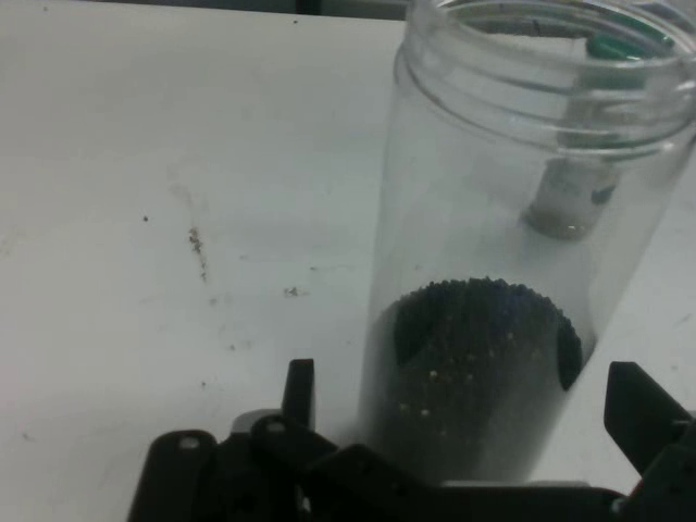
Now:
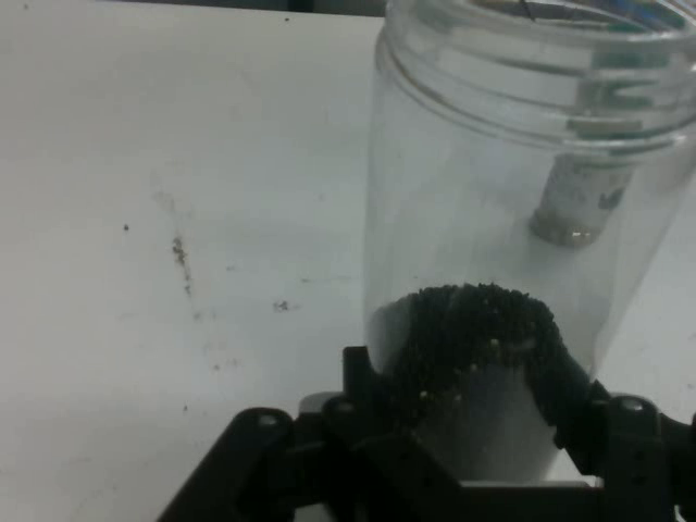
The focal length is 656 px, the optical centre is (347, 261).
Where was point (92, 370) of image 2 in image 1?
[115, 350]
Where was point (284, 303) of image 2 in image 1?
[294, 290]
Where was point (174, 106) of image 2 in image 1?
[189, 104]
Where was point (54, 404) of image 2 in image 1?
[80, 380]
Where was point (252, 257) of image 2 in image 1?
[264, 247]
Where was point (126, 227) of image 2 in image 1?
[145, 218]
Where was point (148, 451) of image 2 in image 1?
[168, 424]
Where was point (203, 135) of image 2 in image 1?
[217, 132]
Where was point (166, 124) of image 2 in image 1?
[182, 122]
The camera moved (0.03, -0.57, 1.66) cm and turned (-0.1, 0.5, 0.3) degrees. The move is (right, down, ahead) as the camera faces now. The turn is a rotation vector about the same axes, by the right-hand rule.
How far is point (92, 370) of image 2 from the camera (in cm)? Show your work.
In image 1: (115, 350)
Lens distortion: small
Without the rotation = (115, 350) rotated by (0.1, -0.5, -0.3) degrees = (109, 350)
Shift in y = 350 - 370 = -20 px
Pixels from centre = 350 - 261 = 89 px
Depth = (focal length · move down - pixels from centre · move ahead) / shift = (656 · (-0.57) - 89 · 1.66) / (-20) = (-373.92 - 147.74) / (-20) = -521.66 / (-20) = 26.1 cm
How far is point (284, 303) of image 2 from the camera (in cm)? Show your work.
In image 1: (294, 290)
Lens distortion: small
Without the rotation = (294, 290) rotated by (0.1, -0.5, -0.3) degrees = (288, 289)
Shift in y = 289 - 303 = -14 px
Pixels from centre = 289 - 261 = 28 px
Depth = (focal length · move down - pixels from centre · move ahead) / shift = (656 · (-0.57) - 28 · 1.66) / (-14) = (-373.92 - 46.48) / (-14) = -420.4 / (-14) = 30.0 cm
